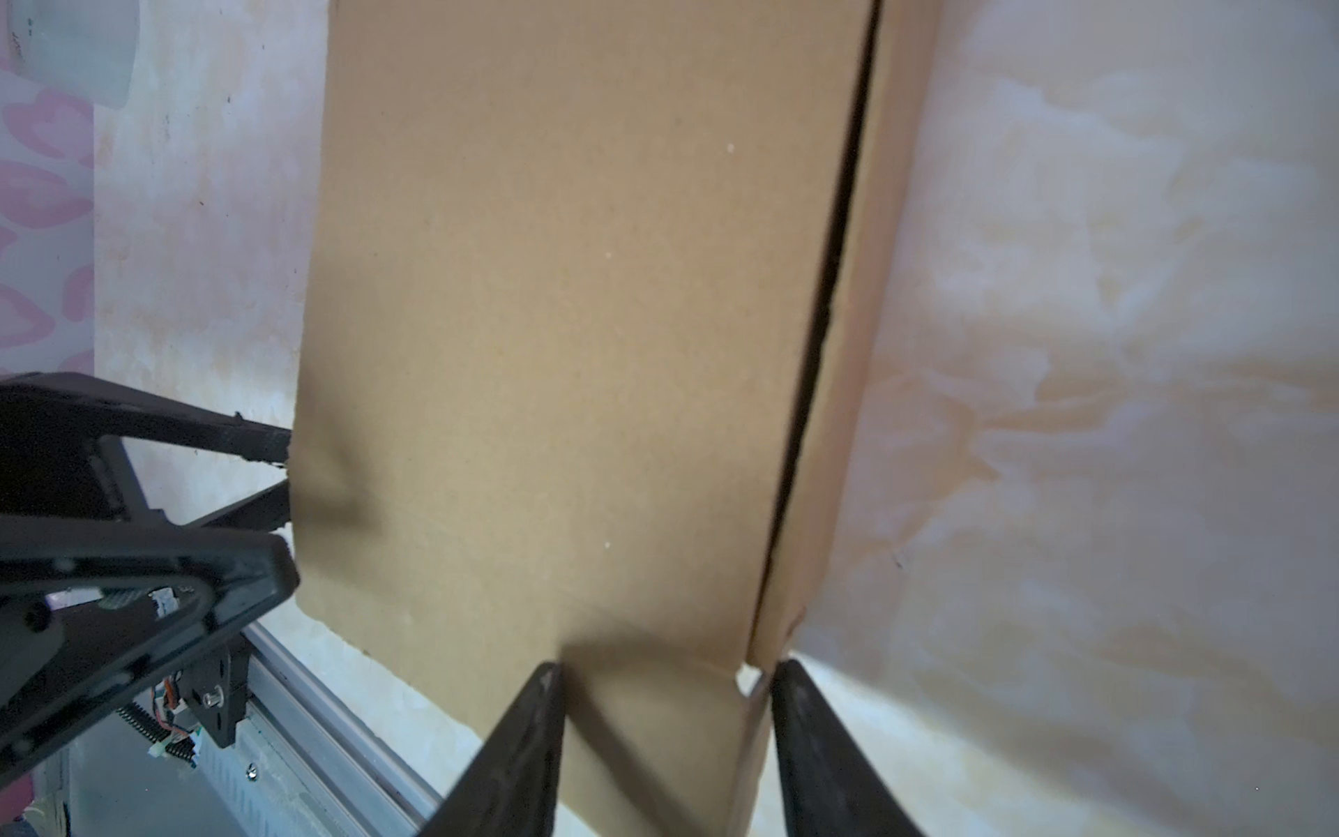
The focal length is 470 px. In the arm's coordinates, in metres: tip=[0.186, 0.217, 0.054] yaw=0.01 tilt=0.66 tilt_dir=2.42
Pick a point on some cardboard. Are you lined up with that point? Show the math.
Cardboard: pixel (579, 385)
Where the gripper would land if it went straight down: (660, 688)
Error right in the picture ≈ -0.014 m
Error up in the picture ≈ 0.057 m
Picture right, in the arm's axes = (cos(yaw), sin(yaw)) = (cos(0.01), sin(0.01)) = (1.000, 0.010)
Picture up, in the arm's axes = (-sin(yaw), cos(yaw)) = (-0.010, 1.000)
Move = error right * picture right + error up * picture up = -0.014 * (1.000, 0.010) + 0.057 * (-0.010, 1.000) = (-0.015, 0.057) m
New position = tip + move = (0.186, 0.217) + (-0.015, 0.057) = (0.171, 0.274) m
Length of the move = sqrt((-0.015)^2 + 0.057^2) = 0.059 m
Lined up (within 0.02 m)? 0.059 >= 0.02, so no
